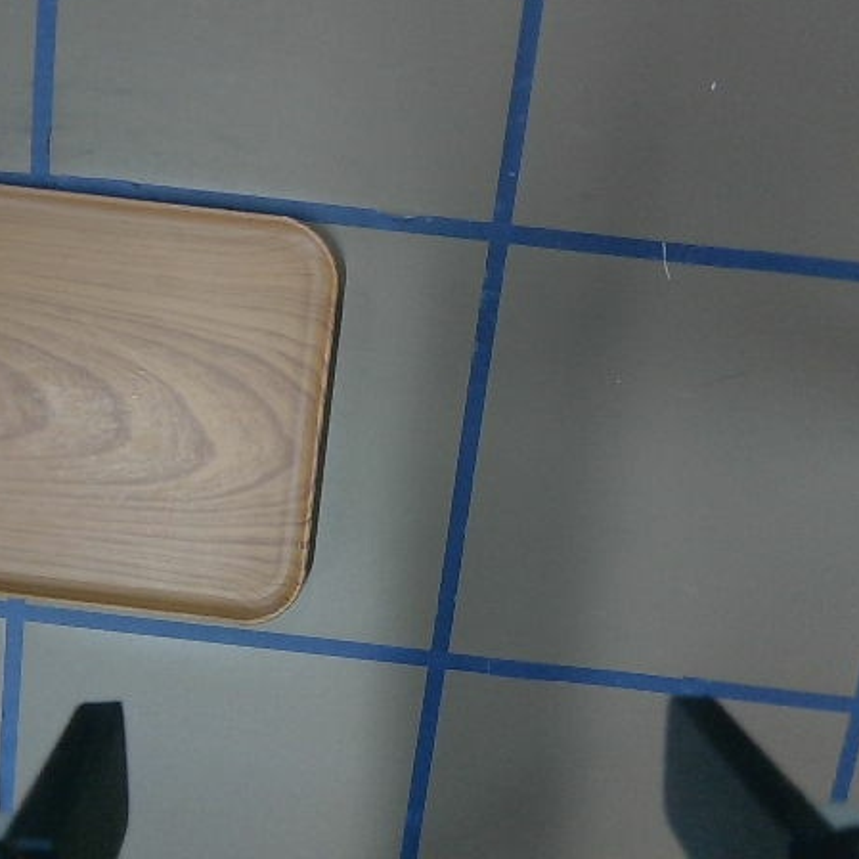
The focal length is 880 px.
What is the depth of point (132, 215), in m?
0.47
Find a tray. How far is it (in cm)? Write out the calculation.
Pixel: (23, 391)
Endpoints: (7, 591), (53, 192)
Size in the image = sqrt((53 - 7)^2 + (591 - 192)^2) = 402 px
Actual size: about 22.5 cm
Depth = focal length * actual size / size in the image = 880 * 22.5 / 402 = 49.3 cm
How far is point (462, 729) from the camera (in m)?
0.51
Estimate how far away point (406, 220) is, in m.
0.46
